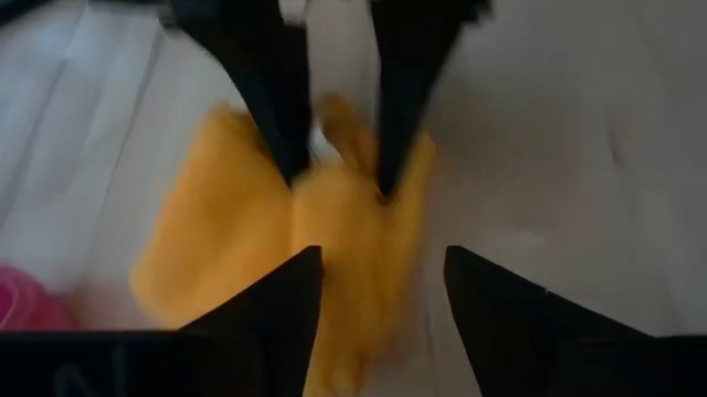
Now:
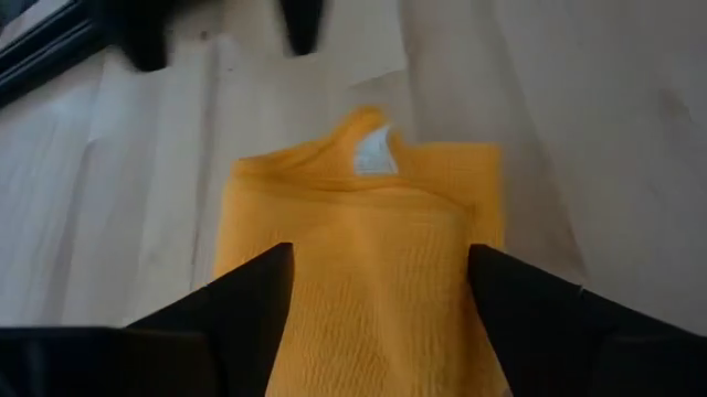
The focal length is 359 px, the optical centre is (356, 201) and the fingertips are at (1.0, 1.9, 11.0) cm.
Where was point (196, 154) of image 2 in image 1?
[138, 82]
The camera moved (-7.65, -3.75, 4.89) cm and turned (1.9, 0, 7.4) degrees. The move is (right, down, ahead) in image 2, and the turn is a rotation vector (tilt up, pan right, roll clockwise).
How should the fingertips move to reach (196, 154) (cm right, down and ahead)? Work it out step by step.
In image 1: (138, 82)
Lens distortion: small
Corrected for the turn = (138, 82) rotated by (-1.9, 0, -7.4) degrees = (127, 124)
Parallax in x = 127 − 196 = -69 px
Pixels from centre = 127 − 356 = -229 px
Depth = (focal length × move right − pixels from centre × move ahead) / parallax = (359 × (-7.65) − (-229) × 4.89) / (-69) = (-2746.35 − (-1119.81)) / (-69) = -1626.54 / (-69) = 23.6 cm
Right of the camera = (x − centre x) × depth / focal length = (196 − 356) × 23.6 / 359 = -10.5 cm
Down from the camera = (y − centre y) × depth / focal length = (154 − 201) × 23.6 / 359 = -3.1 cm
Offset = (right, down, depth) − fingertips = (-10.5, -3.1, 23.6) − (1.0, 1.9, 11.0) = (-11.5, -5.0, 12.6) cm
Would the fingertips close on that exact spot? no
